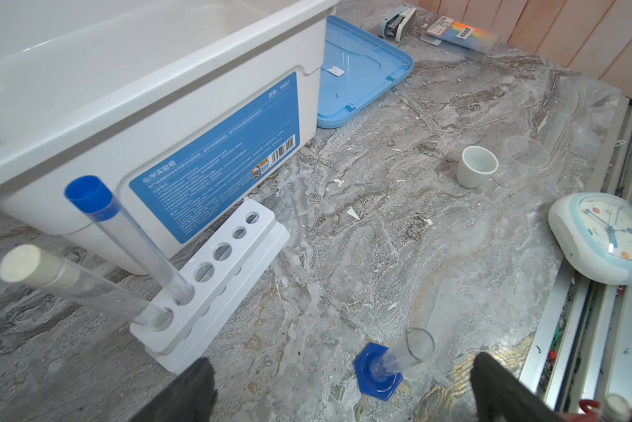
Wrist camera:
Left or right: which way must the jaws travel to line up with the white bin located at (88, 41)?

Left.

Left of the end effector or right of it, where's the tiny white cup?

Right.

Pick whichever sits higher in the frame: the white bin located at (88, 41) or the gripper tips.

The white bin located at (88, 41).

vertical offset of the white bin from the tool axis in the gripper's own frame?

Up 0.115 m.

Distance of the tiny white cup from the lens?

Roughly 0.358 m.

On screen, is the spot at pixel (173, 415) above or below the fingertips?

Below.

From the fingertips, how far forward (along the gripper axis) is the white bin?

Roughly 0.284 m.

